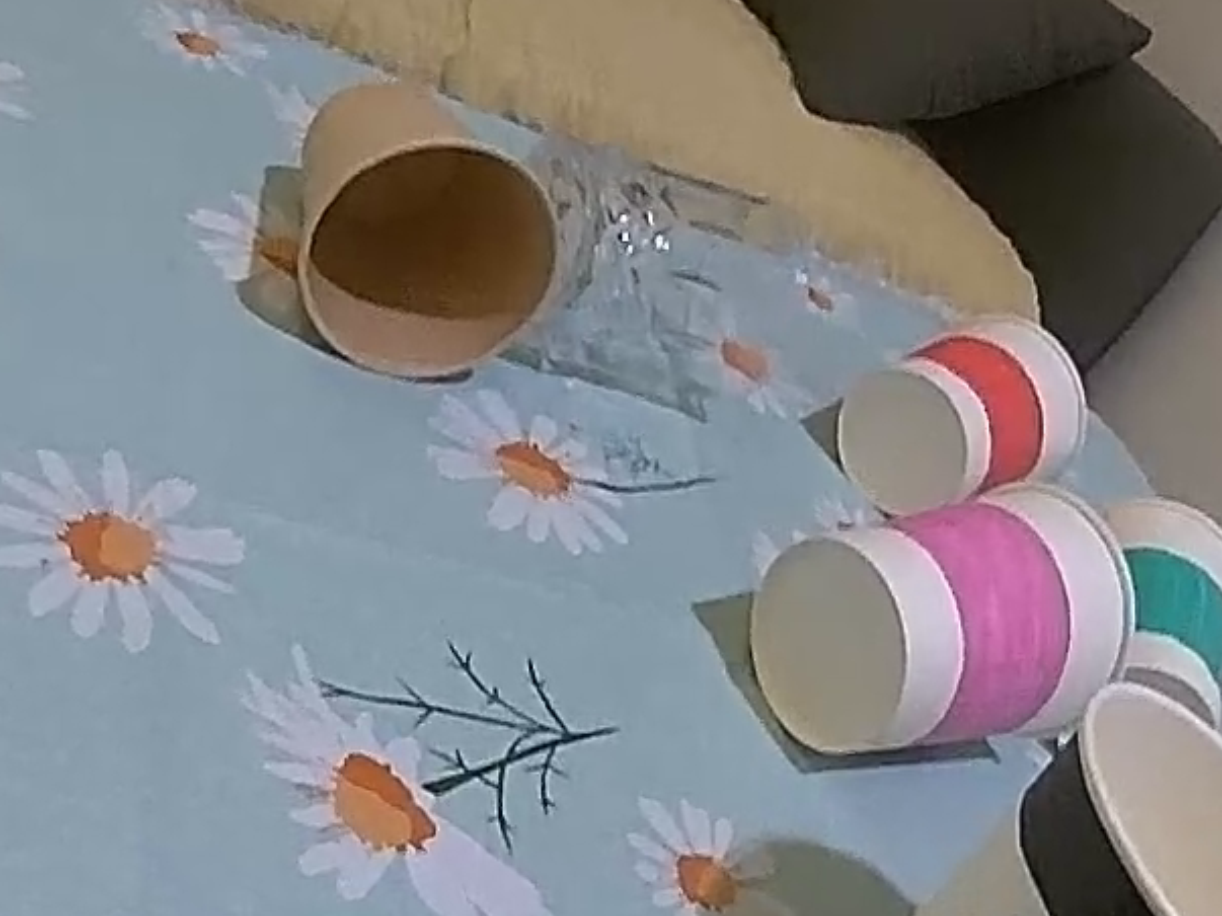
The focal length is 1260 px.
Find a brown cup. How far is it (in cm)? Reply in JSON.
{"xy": [424, 250], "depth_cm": 34.1}
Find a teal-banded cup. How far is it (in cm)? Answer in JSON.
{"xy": [1190, 578], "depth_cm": 37.4}
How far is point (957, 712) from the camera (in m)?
0.295
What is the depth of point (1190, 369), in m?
0.962
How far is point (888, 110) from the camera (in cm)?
100.2
